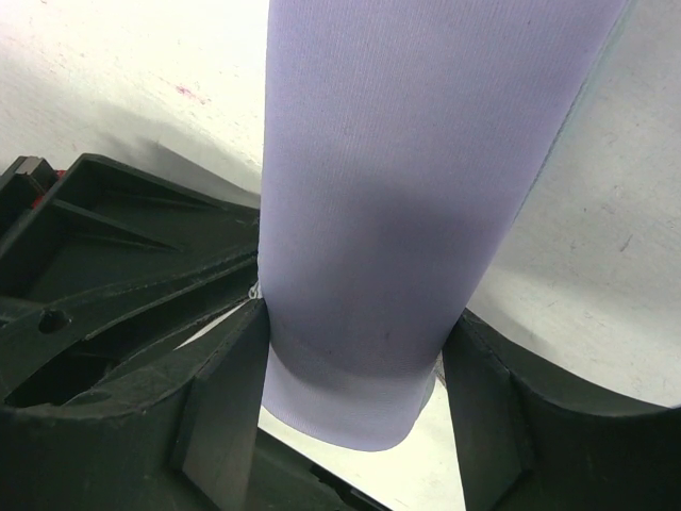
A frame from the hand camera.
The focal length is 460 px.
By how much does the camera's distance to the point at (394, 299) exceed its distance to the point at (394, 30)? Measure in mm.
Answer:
37 millimeters
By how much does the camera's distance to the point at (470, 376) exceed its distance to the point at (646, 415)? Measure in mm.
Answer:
66 millimeters
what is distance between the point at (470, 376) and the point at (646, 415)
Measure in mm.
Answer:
67 millimeters
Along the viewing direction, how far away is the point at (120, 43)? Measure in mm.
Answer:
173 millimeters
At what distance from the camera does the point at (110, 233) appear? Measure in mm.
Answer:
170 millimeters
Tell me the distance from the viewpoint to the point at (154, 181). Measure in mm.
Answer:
178 millimeters
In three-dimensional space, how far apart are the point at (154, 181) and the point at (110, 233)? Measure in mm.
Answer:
25 millimeters
